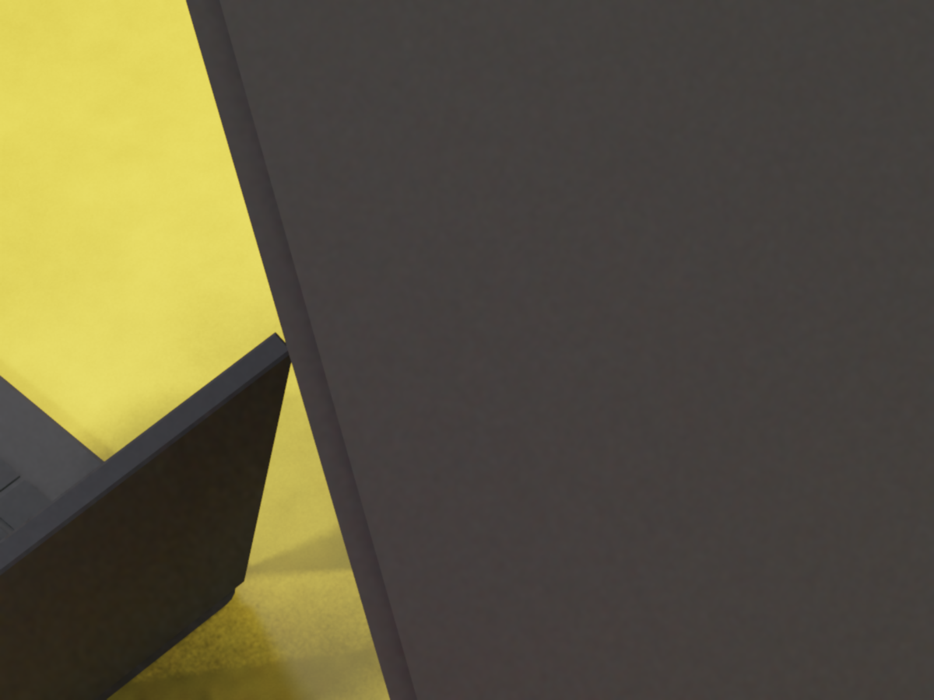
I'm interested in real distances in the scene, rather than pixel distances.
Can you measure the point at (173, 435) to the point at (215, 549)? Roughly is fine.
13 centimeters
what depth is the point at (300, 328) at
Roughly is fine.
66 centimeters
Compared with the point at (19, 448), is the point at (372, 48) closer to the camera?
Yes
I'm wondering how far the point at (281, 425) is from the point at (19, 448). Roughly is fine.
9 centimeters
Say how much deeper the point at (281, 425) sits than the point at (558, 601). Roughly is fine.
55 centimeters
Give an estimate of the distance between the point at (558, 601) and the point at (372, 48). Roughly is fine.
15 centimeters
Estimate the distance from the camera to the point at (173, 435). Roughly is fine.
102 centimeters
